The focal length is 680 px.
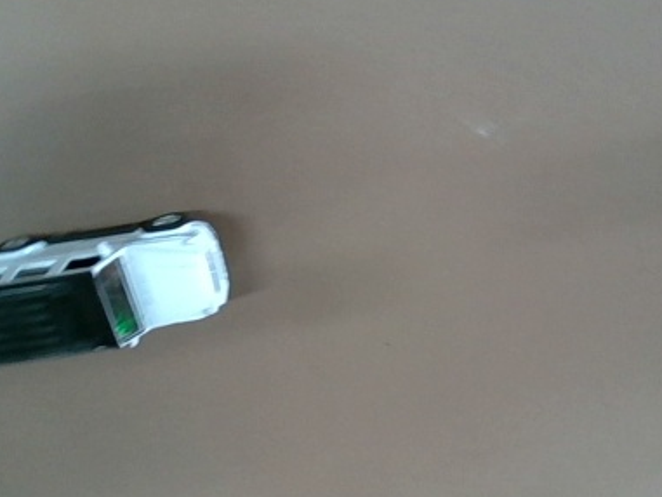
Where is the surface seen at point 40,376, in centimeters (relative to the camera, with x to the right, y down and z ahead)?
(-16.9, 7.5, 39.5)

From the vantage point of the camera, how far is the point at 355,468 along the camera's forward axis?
0.424m

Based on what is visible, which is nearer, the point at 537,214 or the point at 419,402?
the point at 537,214

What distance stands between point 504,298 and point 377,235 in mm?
82

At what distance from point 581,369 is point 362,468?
0.492ft

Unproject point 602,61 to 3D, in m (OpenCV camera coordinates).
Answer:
(0.131, -0.090, 0.323)

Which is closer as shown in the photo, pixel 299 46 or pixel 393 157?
pixel 299 46

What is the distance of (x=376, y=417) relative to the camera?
40.8 cm

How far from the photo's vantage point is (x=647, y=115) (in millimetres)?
334

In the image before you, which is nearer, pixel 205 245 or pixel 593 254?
pixel 205 245

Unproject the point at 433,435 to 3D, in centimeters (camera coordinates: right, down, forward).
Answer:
(6.4, 11.7, 41.4)

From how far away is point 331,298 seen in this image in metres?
0.375

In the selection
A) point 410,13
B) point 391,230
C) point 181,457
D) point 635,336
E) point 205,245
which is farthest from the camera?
point 181,457

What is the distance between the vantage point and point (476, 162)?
0.343m

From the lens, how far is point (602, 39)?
31.9 centimetres

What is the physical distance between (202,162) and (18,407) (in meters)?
0.193

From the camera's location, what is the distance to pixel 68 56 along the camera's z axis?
32.2 cm

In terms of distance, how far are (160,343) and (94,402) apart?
0.060 m

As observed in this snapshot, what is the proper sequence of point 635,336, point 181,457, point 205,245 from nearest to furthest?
point 205,245
point 635,336
point 181,457

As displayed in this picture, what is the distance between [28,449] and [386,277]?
0.810 feet

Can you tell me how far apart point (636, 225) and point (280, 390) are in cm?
22.2

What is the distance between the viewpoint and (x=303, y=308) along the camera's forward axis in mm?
378

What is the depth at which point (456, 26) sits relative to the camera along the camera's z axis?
1.040 feet
